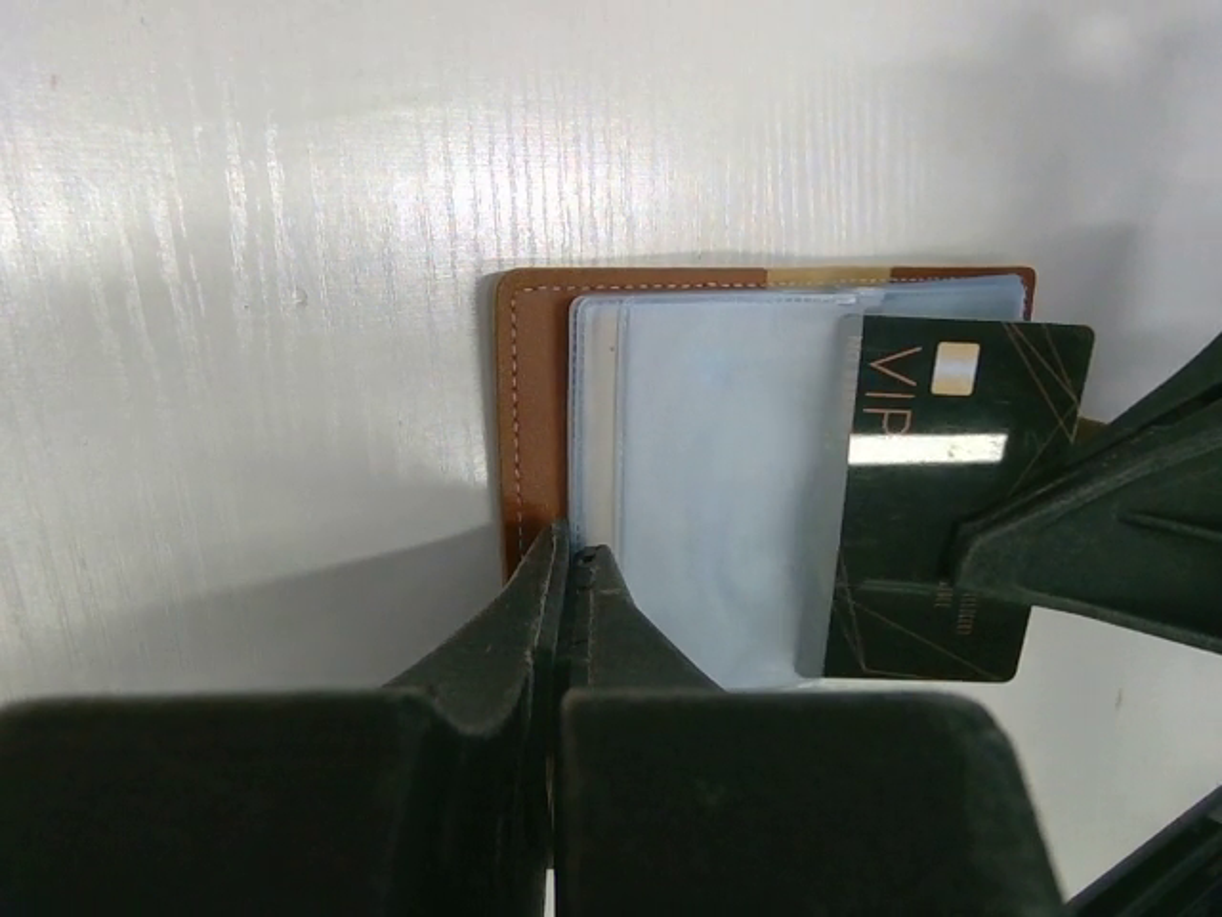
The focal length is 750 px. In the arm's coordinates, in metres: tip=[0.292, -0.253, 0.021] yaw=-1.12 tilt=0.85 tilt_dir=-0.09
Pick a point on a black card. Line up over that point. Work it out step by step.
Black card: at (965, 409)
Spot straight below the gripper: (565, 551)
Gap right in the image ≈ 0.080 m
Gap up in the image ≈ 0.028 m
Image right, in the arm's axes = (cos(yaw), sin(yaw)) = (cos(-1.12), sin(-1.12)) = (0.436, -0.900)
Image up, in the arm's axes = (-sin(yaw), cos(yaw)) = (0.900, 0.436)
Move = gap right · image right + gap up · image up = 0.080 · (0.436, -0.900) + 0.028 · (0.900, 0.436) = (0.060, -0.060) m
New position = tip + move = (0.292, -0.253) + (0.060, -0.060) = (0.352, -0.313) m
Length of the move = √(0.060² + (-0.060)²) = 0.085 m
Lined up to begin with (within 0.02 m)? 0.085 ≥ 0.02, so no
